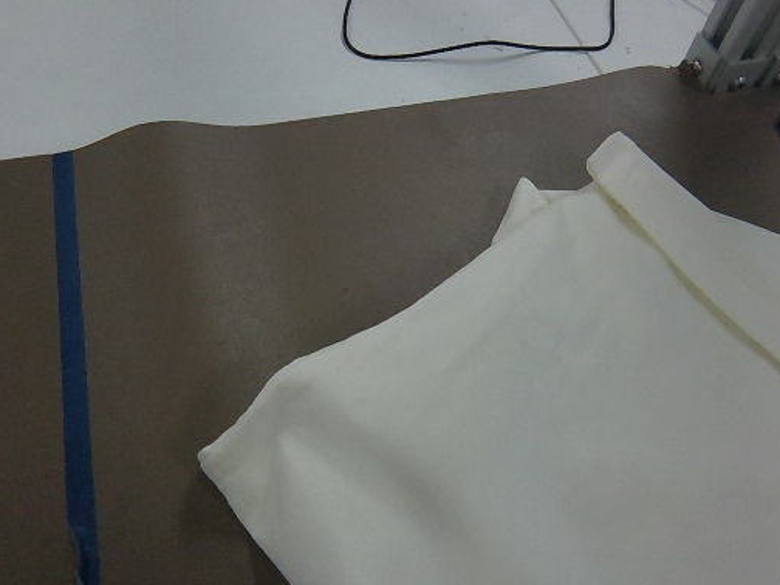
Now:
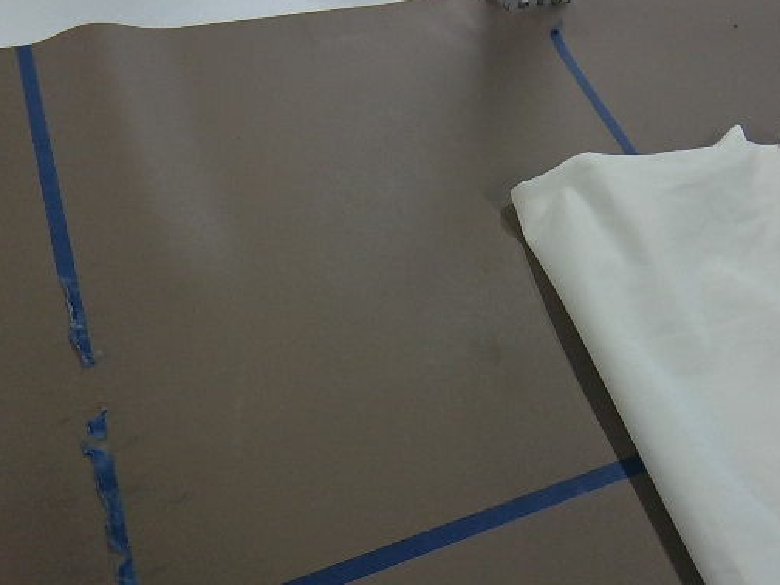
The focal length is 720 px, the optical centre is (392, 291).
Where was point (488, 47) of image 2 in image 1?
[690, 147]
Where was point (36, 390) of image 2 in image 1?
out of view
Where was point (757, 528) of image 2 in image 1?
out of view
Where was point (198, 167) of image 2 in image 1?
[286, 337]
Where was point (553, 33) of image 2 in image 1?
[779, 126]
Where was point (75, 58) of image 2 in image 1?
[128, 169]
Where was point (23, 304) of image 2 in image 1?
[10, 576]
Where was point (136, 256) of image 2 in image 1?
[188, 489]
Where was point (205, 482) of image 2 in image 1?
out of view
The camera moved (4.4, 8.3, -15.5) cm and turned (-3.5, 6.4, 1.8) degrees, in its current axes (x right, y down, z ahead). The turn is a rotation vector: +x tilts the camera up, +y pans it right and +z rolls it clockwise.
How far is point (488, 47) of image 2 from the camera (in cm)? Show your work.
Same point in image 1: (690, 147)
Lens distortion: small
Without the rotation = (690, 147) rotated by (3.5, -6.4, -1.8) degrees = (598, 99)
Parallax in x = 598 − 488 = 110 px
Pixels from centre = 598 − 392 = 206 px
Depth = (focal length × move right − pixels from centre × move ahead) ÷ parallax = (720 × 4.4 − 206 × (-15.5)) ÷ 110 = (3168 − (-3193)) ÷ 110 = 6361 ÷ 110 = 57.8 cm
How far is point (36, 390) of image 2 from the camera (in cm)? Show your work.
Same point in image 1: out of view, so can't triangulate
Estimated depth ≈ 37.3 cm
